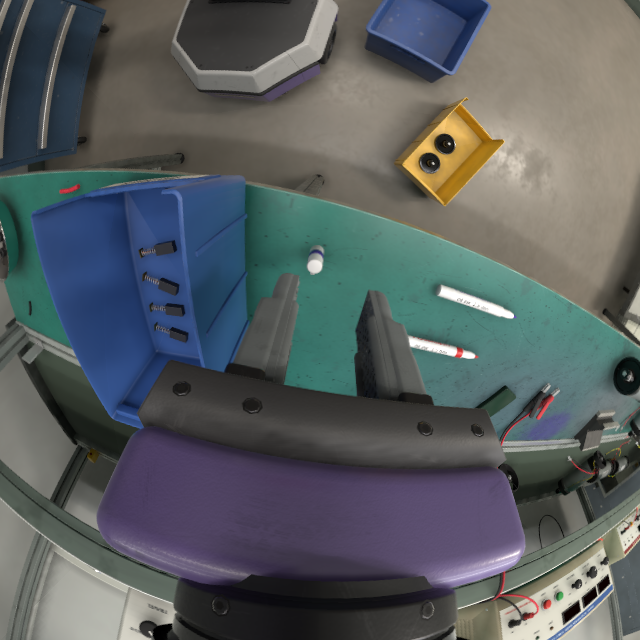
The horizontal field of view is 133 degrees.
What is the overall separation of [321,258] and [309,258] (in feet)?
0.035

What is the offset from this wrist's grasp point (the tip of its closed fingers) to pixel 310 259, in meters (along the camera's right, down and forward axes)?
(-0.013, -0.041, 0.072)

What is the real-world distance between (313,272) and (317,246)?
0.122ft

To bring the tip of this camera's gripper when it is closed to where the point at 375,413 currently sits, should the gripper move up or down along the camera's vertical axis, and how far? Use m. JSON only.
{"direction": "down", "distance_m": 0.032}

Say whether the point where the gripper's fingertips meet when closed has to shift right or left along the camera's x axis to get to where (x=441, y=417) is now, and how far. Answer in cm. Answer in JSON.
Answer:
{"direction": "right", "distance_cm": 2.8}

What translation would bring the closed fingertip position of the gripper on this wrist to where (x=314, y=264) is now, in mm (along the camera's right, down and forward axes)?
(-10, -37, 71)

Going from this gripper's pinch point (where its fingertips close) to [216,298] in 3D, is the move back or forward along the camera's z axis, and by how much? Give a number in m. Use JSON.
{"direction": "forward", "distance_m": 0.038}

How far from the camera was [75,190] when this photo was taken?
213 millimetres

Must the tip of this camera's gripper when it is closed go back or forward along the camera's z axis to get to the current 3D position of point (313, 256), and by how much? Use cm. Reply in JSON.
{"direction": "forward", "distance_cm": 7.5}

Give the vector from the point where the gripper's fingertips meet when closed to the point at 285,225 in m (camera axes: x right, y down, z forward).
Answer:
(-0.037, -0.079, 0.091)

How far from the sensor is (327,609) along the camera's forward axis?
0.023 metres

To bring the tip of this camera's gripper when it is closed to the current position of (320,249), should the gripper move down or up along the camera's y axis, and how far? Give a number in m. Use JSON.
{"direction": "up", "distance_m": 0.056}

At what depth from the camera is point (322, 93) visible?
72.2 centimetres

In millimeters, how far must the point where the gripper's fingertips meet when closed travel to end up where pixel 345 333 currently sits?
160

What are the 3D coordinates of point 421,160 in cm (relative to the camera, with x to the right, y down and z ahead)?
(36.0, -56.6, 81.6)

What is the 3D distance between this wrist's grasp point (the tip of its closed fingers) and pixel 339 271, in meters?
0.122

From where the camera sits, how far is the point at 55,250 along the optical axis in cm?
14.6

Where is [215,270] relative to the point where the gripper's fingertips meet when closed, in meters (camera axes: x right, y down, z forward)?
(-0.079, -0.026, 0.029)

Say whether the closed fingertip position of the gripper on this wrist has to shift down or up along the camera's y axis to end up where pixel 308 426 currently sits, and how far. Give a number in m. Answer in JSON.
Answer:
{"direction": "down", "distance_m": 0.033}
